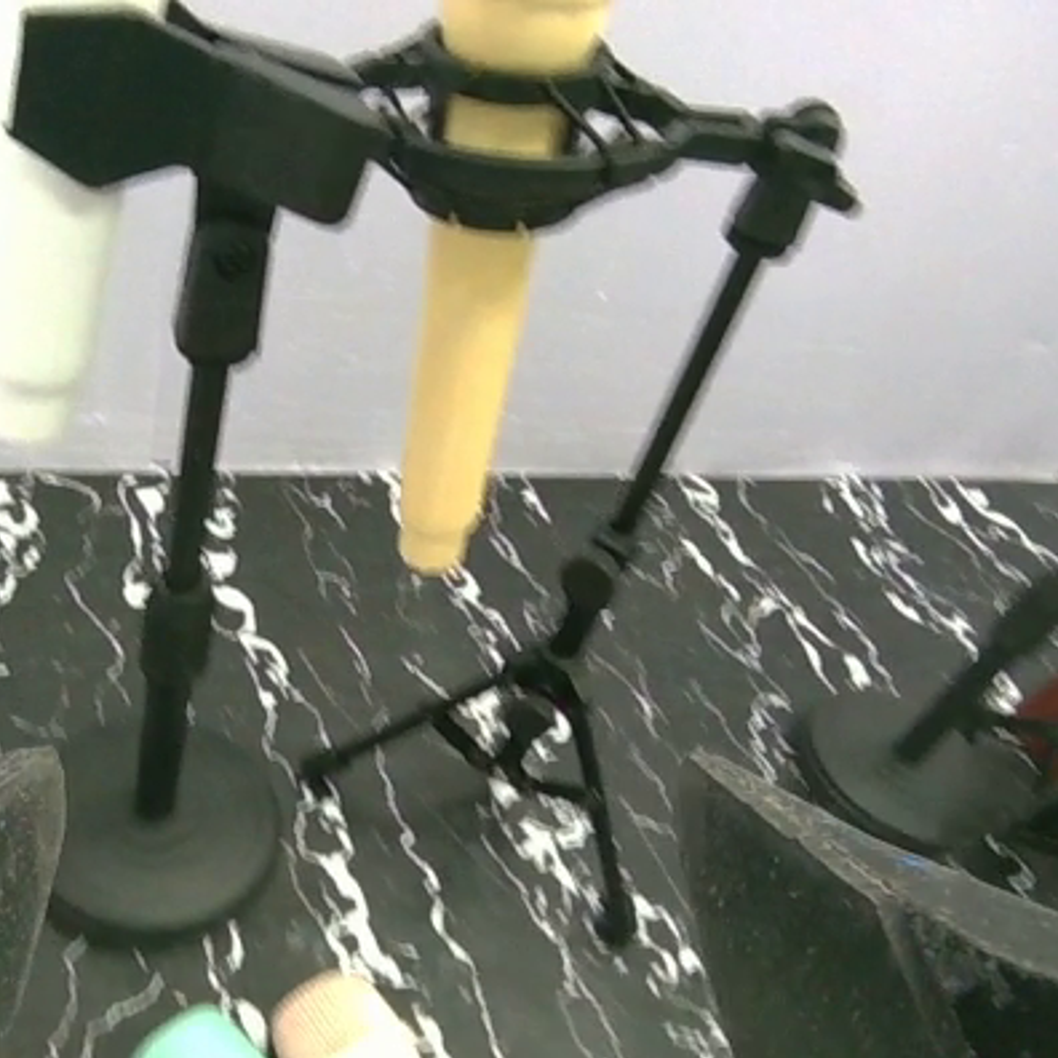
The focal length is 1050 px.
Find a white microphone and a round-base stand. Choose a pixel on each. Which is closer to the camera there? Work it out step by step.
White microphone: pixel (41, 225), depth ≈ 23.2 cm
Round-base stand: pixel (963, 794), depth ≈ 54.6 cm
Comparison: 23.2 < 54.6
Closer: white microphone
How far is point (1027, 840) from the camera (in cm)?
55.5
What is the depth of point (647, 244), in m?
0.60
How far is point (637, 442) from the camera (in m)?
0.71
